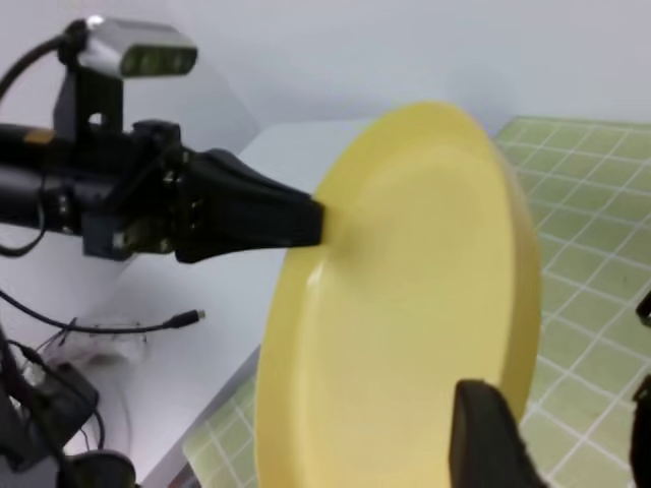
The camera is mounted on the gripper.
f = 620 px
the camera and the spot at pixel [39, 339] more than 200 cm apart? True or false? false
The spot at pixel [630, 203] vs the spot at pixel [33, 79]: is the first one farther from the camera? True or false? false
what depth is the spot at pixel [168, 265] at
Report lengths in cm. 112.6 cm
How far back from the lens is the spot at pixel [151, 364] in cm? 92.2 cm
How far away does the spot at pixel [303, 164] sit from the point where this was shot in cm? 116.8 cm
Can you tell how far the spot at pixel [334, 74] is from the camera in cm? 113.2 cm
